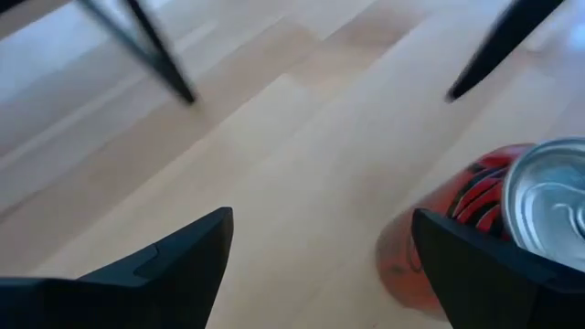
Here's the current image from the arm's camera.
### Going sideways from the left border of the picture to the silver can at (553,182), would the path cross the red can at (400,275)'s horizontal position?
a: no
b: yes
b

### With x increasing rightward in the image, would sorting the list [the red can at (400,275), the silver can at (553,182)] by descending x leave it unchanged?
a: yes
b: no
b

